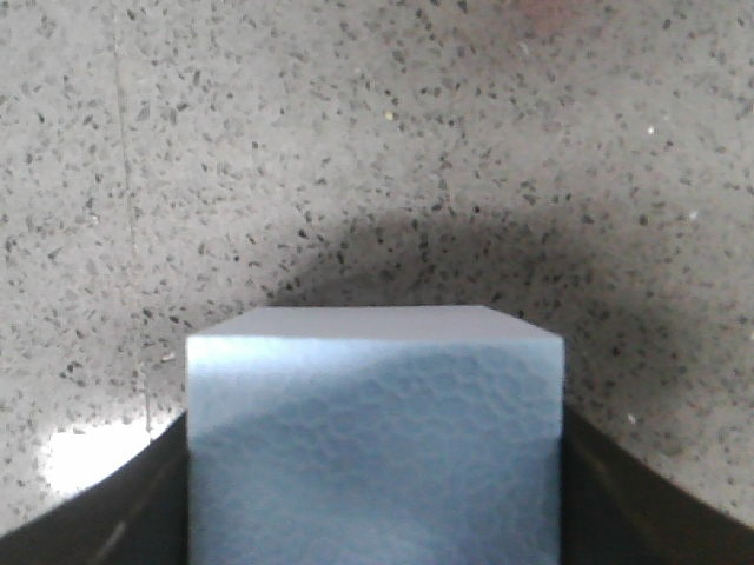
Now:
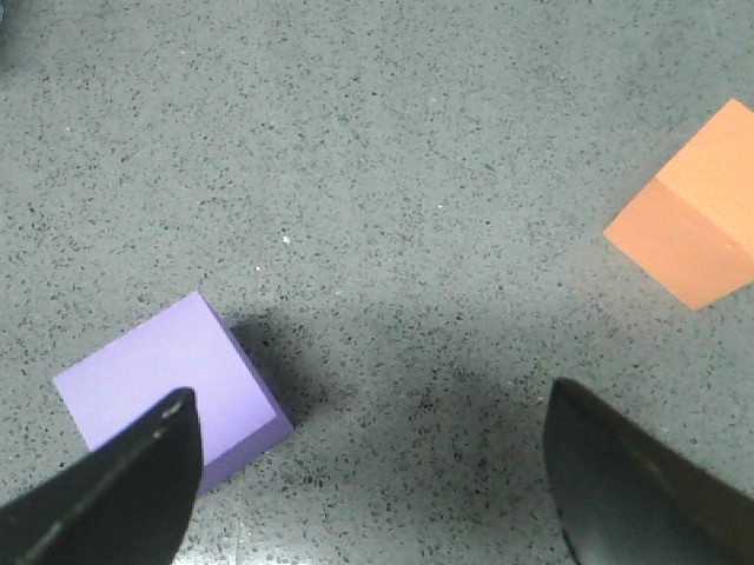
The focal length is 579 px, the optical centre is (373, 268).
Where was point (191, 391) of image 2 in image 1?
moved
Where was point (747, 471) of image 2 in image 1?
out of view
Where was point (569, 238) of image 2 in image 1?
out of view
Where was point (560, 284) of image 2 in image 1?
out of view
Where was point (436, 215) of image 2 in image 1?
out of view
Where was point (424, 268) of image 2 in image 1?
out of view
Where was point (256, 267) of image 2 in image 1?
out of view
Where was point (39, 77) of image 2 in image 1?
out of view
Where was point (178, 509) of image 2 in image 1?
on the gripper
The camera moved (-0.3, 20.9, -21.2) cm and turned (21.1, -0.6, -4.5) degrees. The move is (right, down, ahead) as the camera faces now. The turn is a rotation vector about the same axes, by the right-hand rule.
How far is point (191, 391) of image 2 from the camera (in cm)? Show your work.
Match in image 1: it moved, so can't triangulate
Estimated depth ≈ 11.2 cm
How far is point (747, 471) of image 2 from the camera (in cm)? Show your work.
Match in image 1: out of view, so can't triangulate
Estimated depth ≈ 27.0 cm
